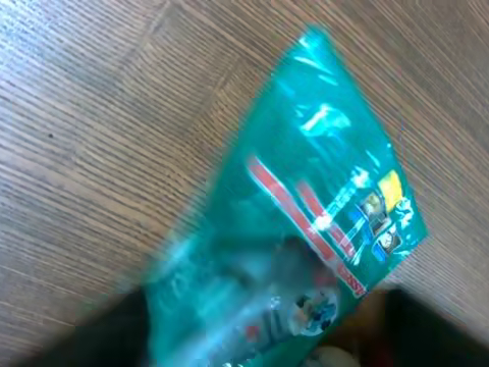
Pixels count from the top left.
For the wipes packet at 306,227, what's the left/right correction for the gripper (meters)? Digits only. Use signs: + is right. 0.017
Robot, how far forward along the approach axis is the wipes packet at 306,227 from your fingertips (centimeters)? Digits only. 6.7
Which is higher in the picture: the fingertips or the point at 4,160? the point at 4,160
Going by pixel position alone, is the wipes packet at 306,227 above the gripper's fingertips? yes
